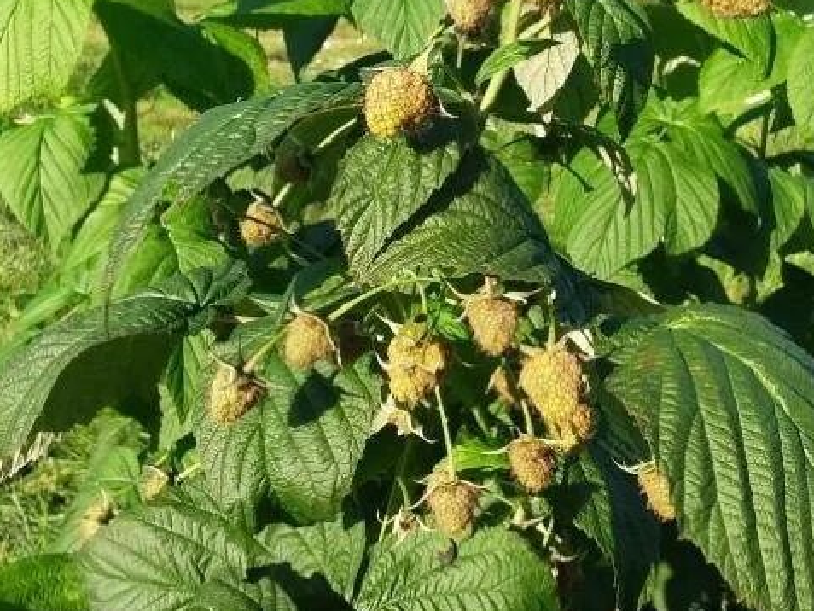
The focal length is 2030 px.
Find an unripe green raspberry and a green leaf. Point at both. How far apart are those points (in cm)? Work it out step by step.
Unripe green raspberry: pixel (558, 395), depth ~ 46.5 cm
Green leaf: pixel (94, 360), depth ~ 54.7 cm
Difference across the image ~ 12.1 cm
Depth difference = 54.7 - 46.5 = 8.2 cm
Total distance = sqrt(difference across the image**2 + depth difference**2) = sqrt(12.1**2 + 8.2**2) = 14.6 cm
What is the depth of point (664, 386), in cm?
48.0
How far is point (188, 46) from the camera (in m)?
0.683
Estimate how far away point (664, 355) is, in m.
0.493
